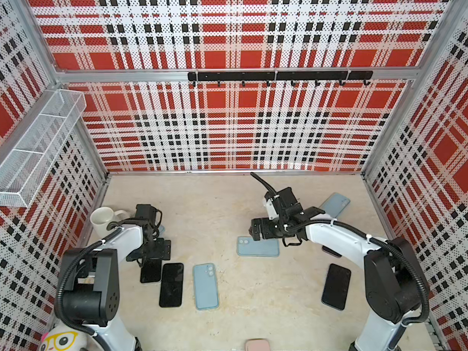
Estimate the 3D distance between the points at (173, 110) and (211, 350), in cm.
82.3
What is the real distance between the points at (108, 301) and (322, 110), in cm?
95.9
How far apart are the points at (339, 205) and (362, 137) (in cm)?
29.9
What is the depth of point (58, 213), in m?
0.955
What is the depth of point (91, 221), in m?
0.973
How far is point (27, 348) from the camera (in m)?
0.793
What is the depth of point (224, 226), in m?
1.073
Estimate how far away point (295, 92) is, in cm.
98.9
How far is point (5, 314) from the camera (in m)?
0.716
